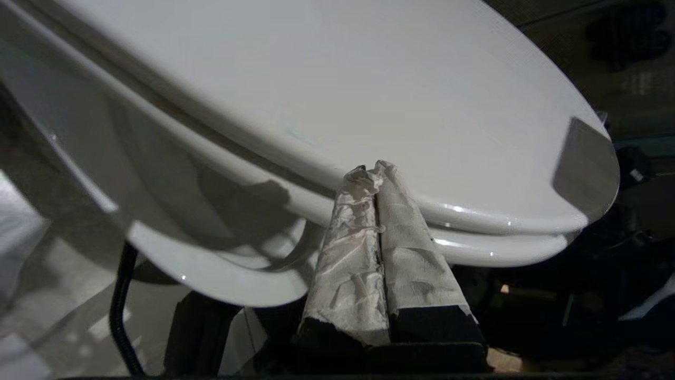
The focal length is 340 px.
Given the spot at (152, 358) and the spot at (193, 255), return the one farther from the camera.
[a] the spot at (152, 358)
[b] the spot at (193, 255)
[a]
Does the gap between the lens and the spot at (6, 225) exceed 100 centimetres?
[a] Yes
[b] No
[b]
Can you tell how far the spot at (223, 336) is from the camera?
[a] 24.0 centimetres
[b] 38.2 centimetres
[c] 60.9 centimetres
[c]
Depth to the spot at (54, 357), please.
[a] 62.4 centimetres
[b] 31.1 centimetres
[a]
Estimate depth: the spot at (224, 340).
[a] 61.0 centimetres
[b] 86.7 centimetres
[a]
Is the spot at (64, 349) at less than 90 centimetres from the camera?
[a] No
[b] Yes
[b]
